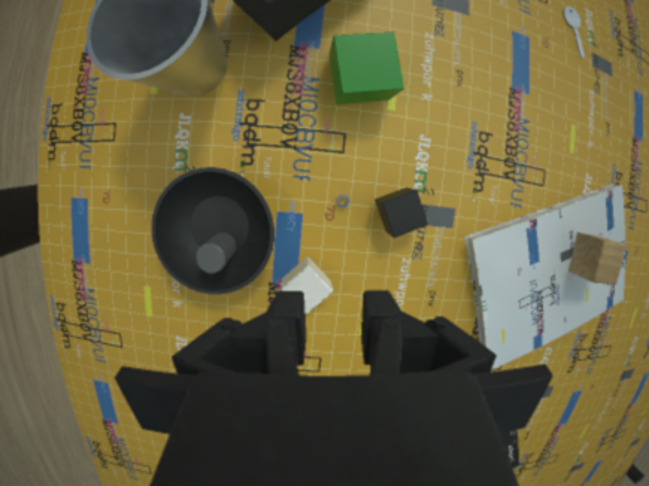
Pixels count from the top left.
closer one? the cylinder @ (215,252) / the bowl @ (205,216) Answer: The cylinder is closer to the camera.
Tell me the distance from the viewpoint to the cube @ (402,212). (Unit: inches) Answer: I'd estimate 9.4 inches.
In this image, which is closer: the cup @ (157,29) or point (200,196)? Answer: It's the cup @ (157,29).
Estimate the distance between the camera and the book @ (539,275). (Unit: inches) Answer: The depth is 10.7 inches.
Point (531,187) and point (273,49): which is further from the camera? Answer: Farther: point (531,187)
